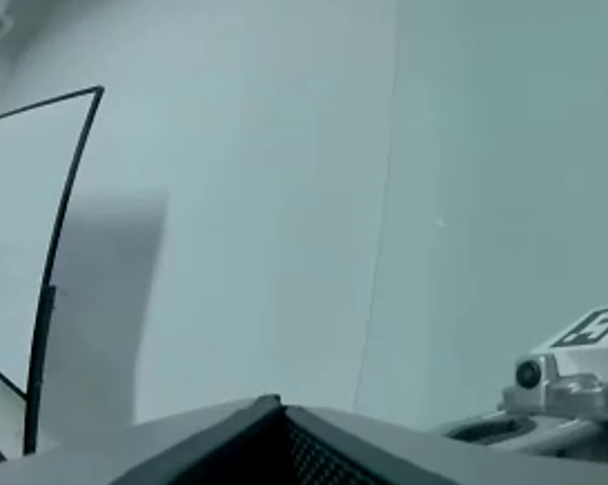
Q: Find which of the spot at pixel [150, 72] and the spot at pixel [27, 165] lies farther from the camera. Use a full sentence.
A: Between the spot at pixel [27, 165] and the spot at pixel [150, 72], the one that lies farther from the camera is the spot at pixel [150, 72].
Q: Of the spot at pixel [415, 203] and the spot at pixel [524, 279], which has the smaller depth? Use a full sentence.
A: Weighing the spot at pixel [415, 203] against the spot at pixel [524, 279] for camera distance, the nearer is the spot at pixel [524, 279].
Q: Check: the whiteboard near [3, 256] nearer than 40 cm to camera? Write 1 for yes and 0 for no.
A: 0
Q: Pick the farther one: the spot at pixel [243, 228] or the spot at pixel [163, 99]. Use a full sentence.
A: Of the pair the spot at pixel [243, 228] and the spot at pixel [163, 99], the one farther out is the spot at pixel [163, 99].
Q: distance from camera to the spot at pixel [384, 70]? I need it in cm. A rough figure will do. Use a full sentence.
A: The scene depth at the spot at pixel [384, 70] is 94 cm.
Q: What's the length of the vector from the whiteboard near [3, 256] to the spot at pixel [243, 228]? I need it in cm. A rough figure will do. Use a full sentence.
A: The vector from the whiteboard near [3, 256] to the spot at pixel [243, 228] has a length of 80 cm.
Q: Please give distance of the spot at pixel [27, 165] from the spot at pixel [150, 72]. I need it in cm. A rough figure will do. Use a full sentence.
A: The spot at pixel [150, 72] lies at a distance from the spot at pixel [27, 165] of about 70 cm.
